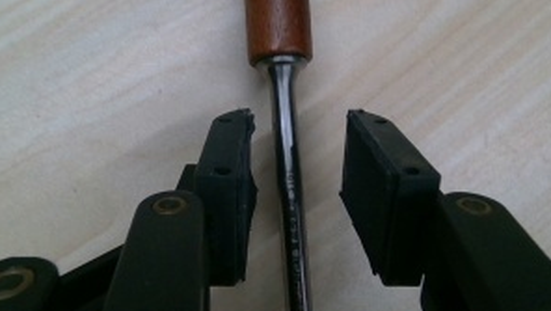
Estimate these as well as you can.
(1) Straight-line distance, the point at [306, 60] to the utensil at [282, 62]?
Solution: 6 millimeters
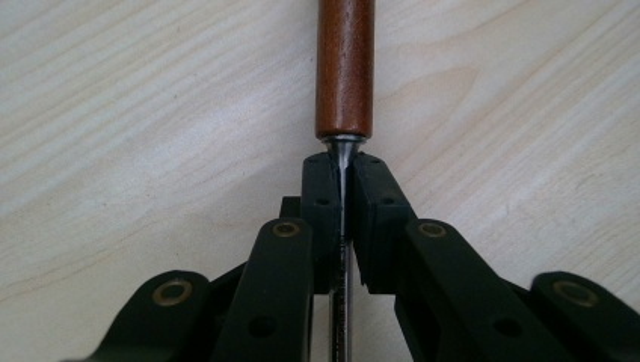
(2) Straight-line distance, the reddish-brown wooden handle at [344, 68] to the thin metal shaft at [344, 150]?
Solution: 23 millimeters
